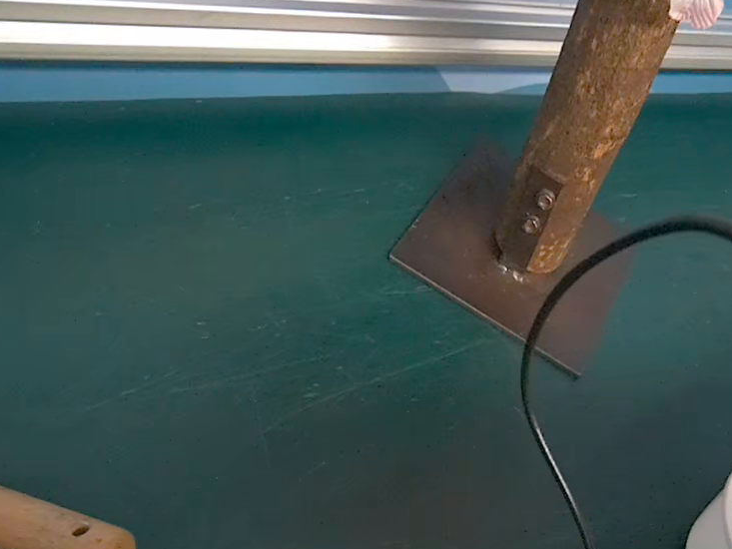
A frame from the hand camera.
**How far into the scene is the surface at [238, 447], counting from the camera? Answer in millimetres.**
346 millimetres.

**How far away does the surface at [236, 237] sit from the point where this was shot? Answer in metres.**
0.424 metres.

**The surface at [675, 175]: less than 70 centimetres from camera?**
Yep.

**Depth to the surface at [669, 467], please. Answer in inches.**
14.6 inches.

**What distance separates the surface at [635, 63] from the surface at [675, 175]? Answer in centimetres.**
23.6 centimetres.

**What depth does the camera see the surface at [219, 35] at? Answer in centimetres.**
41.9 centimetres.

